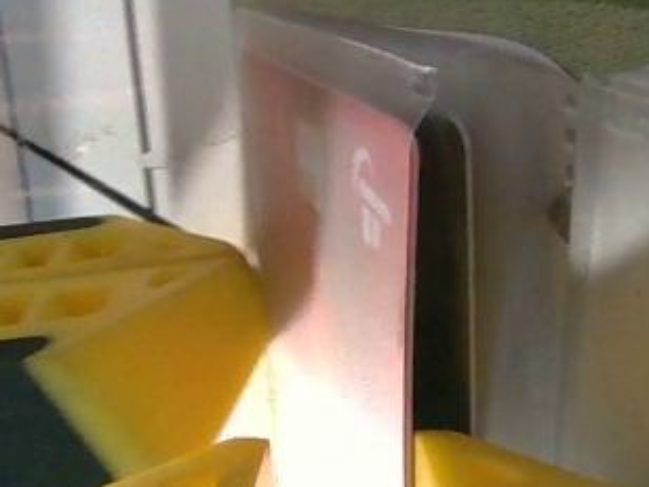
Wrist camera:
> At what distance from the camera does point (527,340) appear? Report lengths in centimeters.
about 10.5 centimeters
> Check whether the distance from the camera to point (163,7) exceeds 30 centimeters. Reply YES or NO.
NO
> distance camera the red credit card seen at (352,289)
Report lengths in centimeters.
about 12.5 centimeters
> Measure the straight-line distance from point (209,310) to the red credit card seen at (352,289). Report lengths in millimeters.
about 26 millimeters
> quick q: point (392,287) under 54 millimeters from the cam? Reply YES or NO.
NO
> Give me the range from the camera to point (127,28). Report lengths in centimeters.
about 18.2 centimeters
